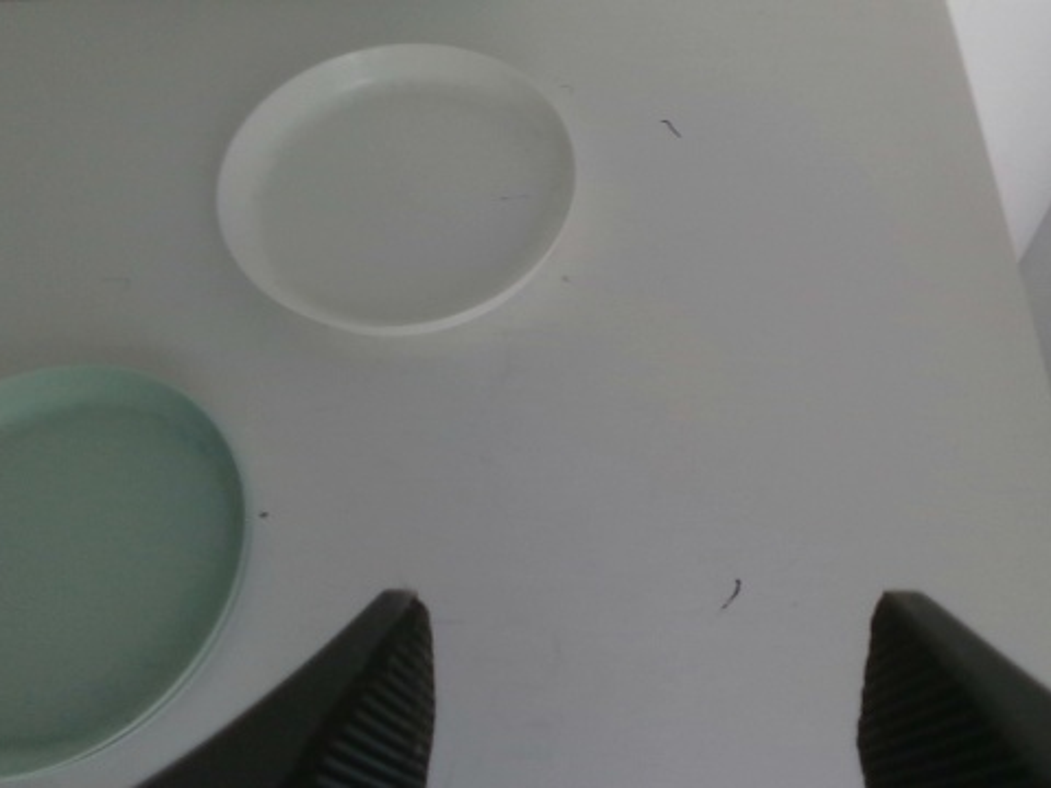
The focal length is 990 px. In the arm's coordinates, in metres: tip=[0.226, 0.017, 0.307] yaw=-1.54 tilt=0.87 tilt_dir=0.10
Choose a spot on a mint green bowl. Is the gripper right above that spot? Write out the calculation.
Mint green bowl: pixel (73, 502)
Spot straight below the gripper: below the image
Offset right in the image ≈ -0.266 m
Offset up in the image ≈ 0.145 m
Image right, in the arm's axes = (cos(yaw), sin(yaw)) = (cos(-1.54), sin(-1.54)) = (0.031, -1.000)
Image up, in the arm's axes = (-sin(yaw), cos(yaw)) = (1.000, 0.031)
Move = offset right * image right + offset up * image up = -0.266 * (0.031, -1.000) + 0.145 * (1.000, 0.031) = (0.137, 0.270) m
New position = tip + move = (0.226, 0.017) + (0.137, 0.270) = (0.363, 0.287) m
Distance to move = sqrt(0.137^2 + 0.270^2) = 0.303 m
Lined up (within 0.02 m)? 0.303 >= 0.02, so no
